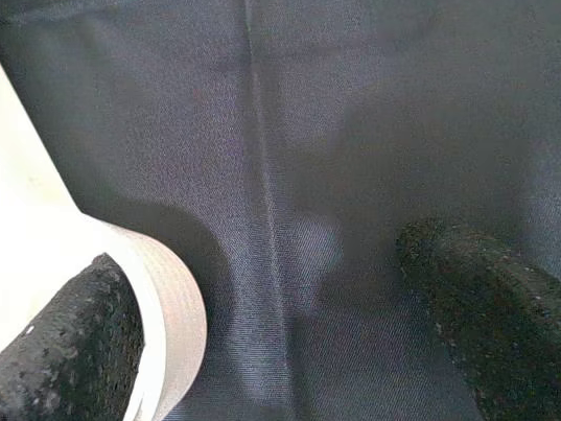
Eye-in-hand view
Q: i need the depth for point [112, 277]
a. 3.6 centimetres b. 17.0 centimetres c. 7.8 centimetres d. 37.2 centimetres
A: c
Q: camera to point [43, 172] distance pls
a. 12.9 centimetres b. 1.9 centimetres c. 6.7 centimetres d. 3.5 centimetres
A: a
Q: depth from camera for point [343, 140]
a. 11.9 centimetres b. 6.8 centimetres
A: a
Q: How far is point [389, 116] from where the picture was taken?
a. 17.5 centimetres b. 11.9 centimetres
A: b
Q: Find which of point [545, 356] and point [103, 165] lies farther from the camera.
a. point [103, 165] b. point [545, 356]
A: a
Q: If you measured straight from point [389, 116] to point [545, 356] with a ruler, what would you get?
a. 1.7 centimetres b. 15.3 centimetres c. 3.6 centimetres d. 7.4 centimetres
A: d
